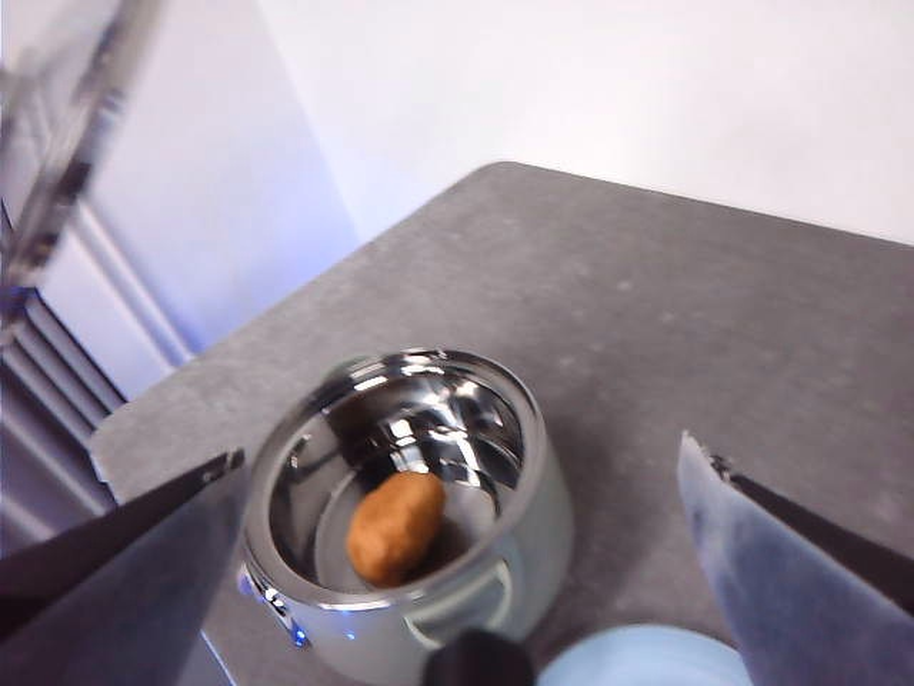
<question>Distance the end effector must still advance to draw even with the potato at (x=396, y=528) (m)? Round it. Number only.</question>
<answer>0.28</answer>
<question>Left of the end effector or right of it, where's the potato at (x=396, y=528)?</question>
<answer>left</answer>
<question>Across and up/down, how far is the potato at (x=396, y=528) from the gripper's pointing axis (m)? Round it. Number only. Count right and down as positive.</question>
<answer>-0.05, 0.23</answer>
